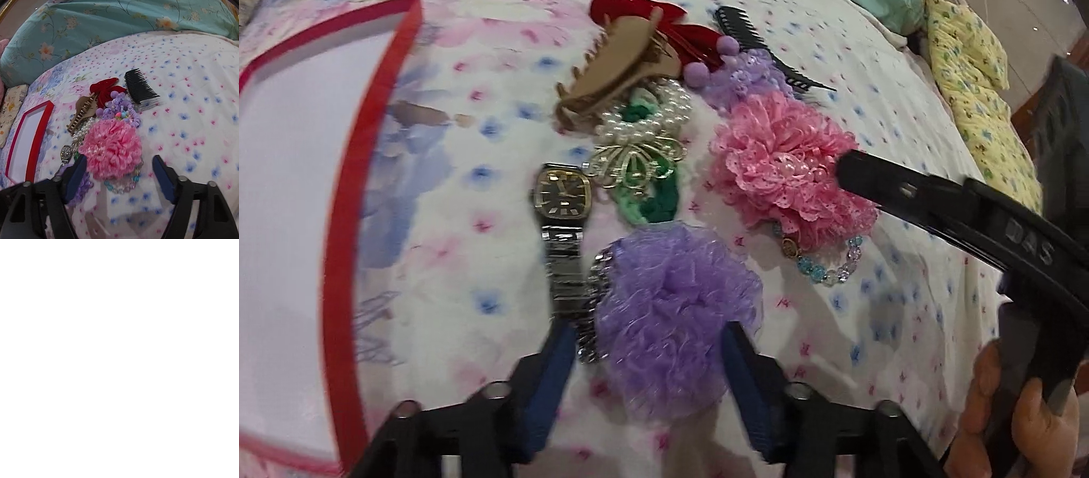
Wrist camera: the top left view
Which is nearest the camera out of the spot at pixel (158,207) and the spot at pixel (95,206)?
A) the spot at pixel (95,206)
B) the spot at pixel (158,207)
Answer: B)
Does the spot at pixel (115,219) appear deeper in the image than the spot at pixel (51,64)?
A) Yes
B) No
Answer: B)
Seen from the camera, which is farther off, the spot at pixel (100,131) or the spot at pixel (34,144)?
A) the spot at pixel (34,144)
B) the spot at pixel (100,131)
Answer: A)
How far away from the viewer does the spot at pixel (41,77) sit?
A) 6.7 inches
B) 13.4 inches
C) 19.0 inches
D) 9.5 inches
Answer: C)
